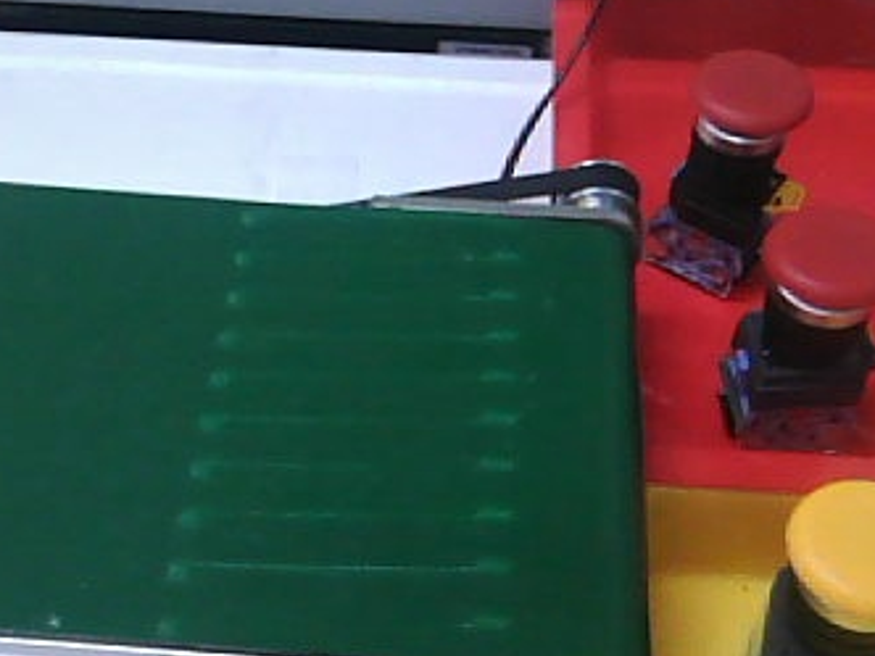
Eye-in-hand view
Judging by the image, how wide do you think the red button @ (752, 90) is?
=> 36 mm
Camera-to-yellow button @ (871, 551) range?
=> 299 mm
